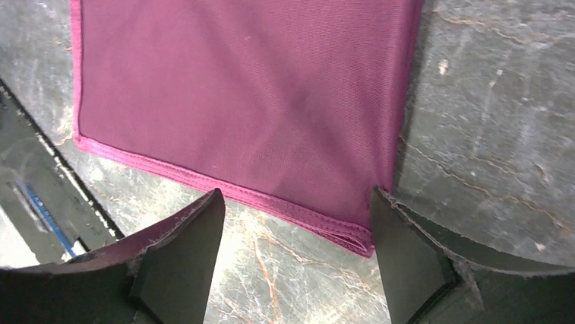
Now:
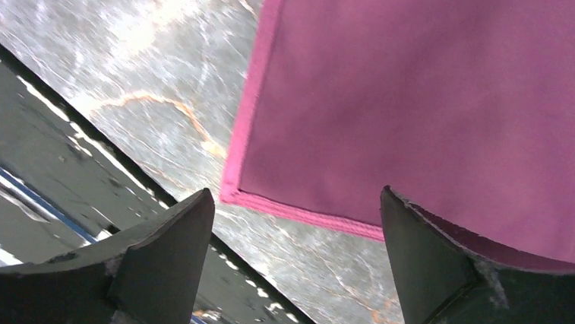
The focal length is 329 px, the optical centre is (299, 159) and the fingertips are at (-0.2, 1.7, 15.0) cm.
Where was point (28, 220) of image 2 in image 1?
[39, 230]
